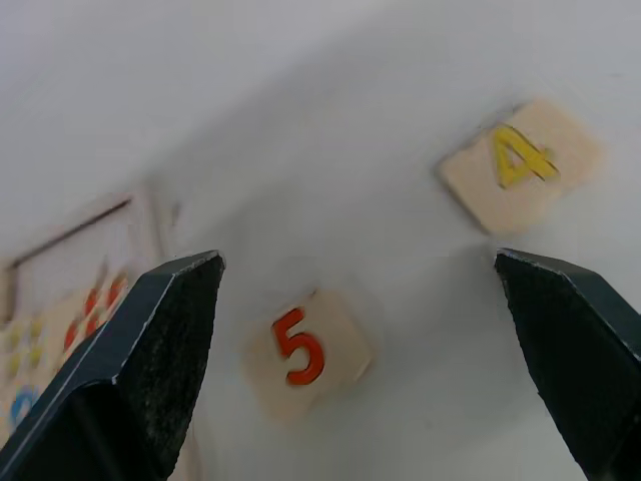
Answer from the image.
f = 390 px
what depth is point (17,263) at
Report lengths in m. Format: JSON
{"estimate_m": 0.189}
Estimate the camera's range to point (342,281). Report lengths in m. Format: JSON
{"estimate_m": 0.129}
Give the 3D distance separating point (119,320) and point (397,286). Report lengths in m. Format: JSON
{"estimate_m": 0.081}
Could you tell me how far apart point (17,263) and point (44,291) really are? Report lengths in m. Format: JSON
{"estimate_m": 0.030}
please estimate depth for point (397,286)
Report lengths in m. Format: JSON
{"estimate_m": 0.122}
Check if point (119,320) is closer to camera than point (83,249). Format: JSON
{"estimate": true}
